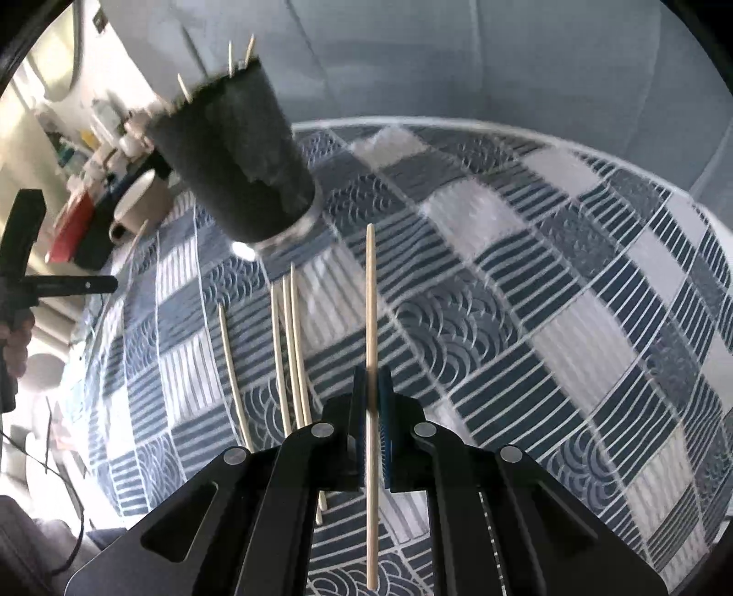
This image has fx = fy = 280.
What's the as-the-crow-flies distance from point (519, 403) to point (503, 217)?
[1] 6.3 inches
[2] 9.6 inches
1
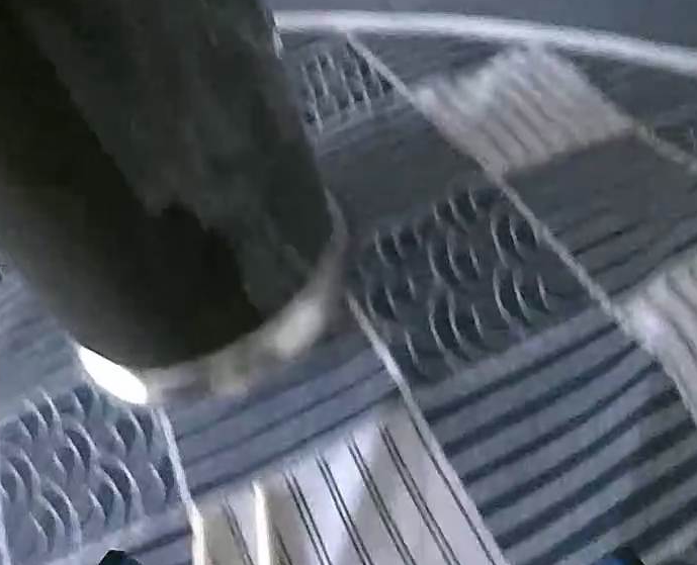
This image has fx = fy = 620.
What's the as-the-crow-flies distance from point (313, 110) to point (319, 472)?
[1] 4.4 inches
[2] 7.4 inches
2
